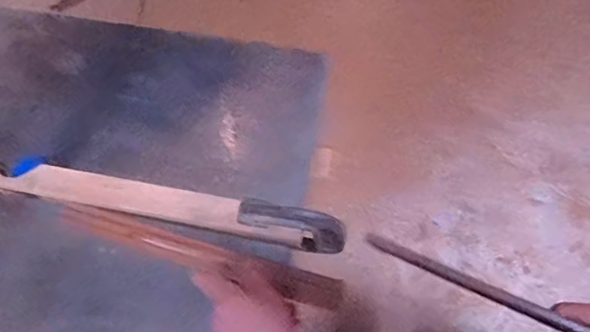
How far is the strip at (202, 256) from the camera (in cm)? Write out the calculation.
Edge pixels: (63, 213), (343, 298)
True size ~ 30.9 cm
Size in pixels = sqrt((343 - 63)**2 + (298 - 213)**2) = 293 px
Focal length ~ 480 px
Distance from the camera = focal length * true size / size in pixels = 480 * 30.9 / 293 = 50.6 cm
